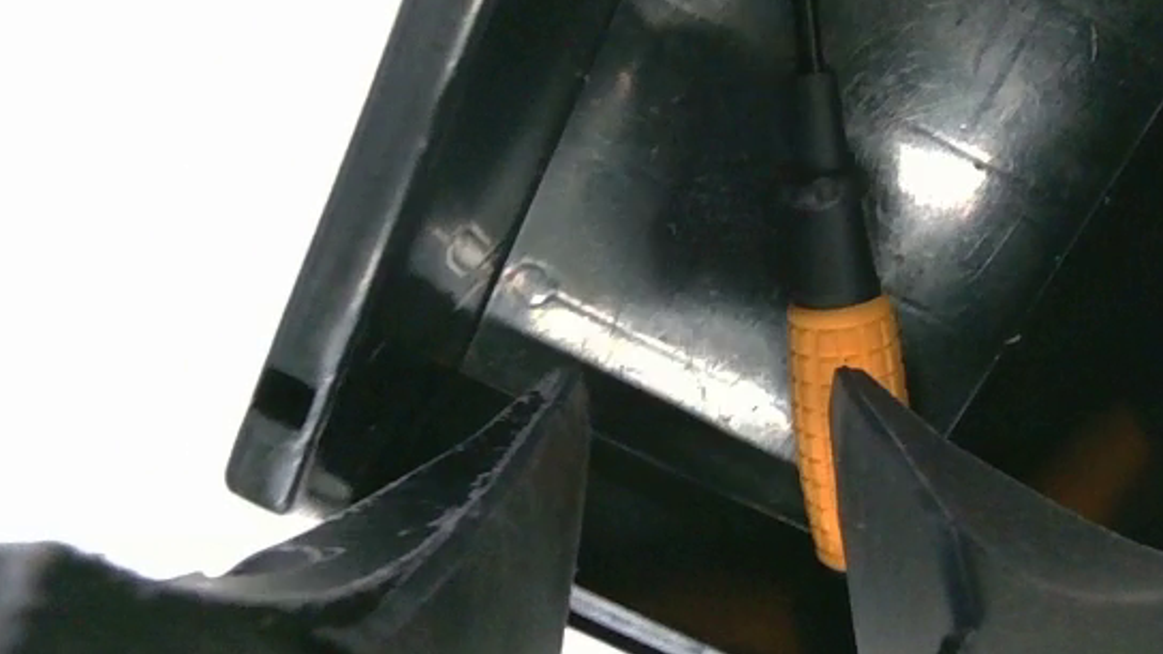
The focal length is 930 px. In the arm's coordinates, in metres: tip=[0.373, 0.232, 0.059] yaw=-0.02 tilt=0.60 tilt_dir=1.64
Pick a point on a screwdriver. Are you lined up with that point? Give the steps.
Screwdriver: pixel (847, 338)
Going straight down, the gripper lands at: (727, 300)
Gap right in the image ≈ 0.024 m
Gap up in the image ≈ -0.006 m
Image right, in the arm's axes = (cos(yaw), sin(yaw)) = (cos(-0.02), sin(-0.02)) = (1.000, -0.020)
Image up, in the arm's axes = (-sin(yaw), cos(yaw)) = (0.020, 1.000)
Move = gap right * image right + gap up * image up = 0.024 * (1.000, -0.020) + (-0.006) * (0.020, 1.000) = (0.024, -0.006) m
Goal = tip + move = (0.373, 0.232) + (0.024, -0.006) = (0.397, 0.226) m
Distance to move = sqrt(0.024^2 + (-0.006)^2) = 0.025 m
Lined up (within 0.02 m)? 0.025 >= 0.02, so no
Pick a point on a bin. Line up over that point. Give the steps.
Bin: pixel (1031, 13)
Going straight down, the gripper lands at: (727, 300)
Gap right in the image ≈ 0.057 m
Gap up in the image ≈ 0.058 m
Image right, in the arm's axes = (cos(yaw), sin(yaw)) = (cos(-0.02), sin(-0.02)) = (1.000, -0.020)
Image up, in the arm's axes = (-sin(yaw), cos(yaw)) = (0.020, 1.000)
Move = gap right * image right + gap up * image up = 0.057 * (1.000, -0.020) + 0.058 * (0.020, 1.000) = (0.058, 0.057) m
Goal = tip + move = (0.373, 0.232) + (0.058, 0.057) = (0.431, 0.289) m
Distance to move = sqrt(0.058^2 + 0.057^2) = 0.081 m
Lined up before moving (within 0.02 m)? 0.081 >= 0.02, so no
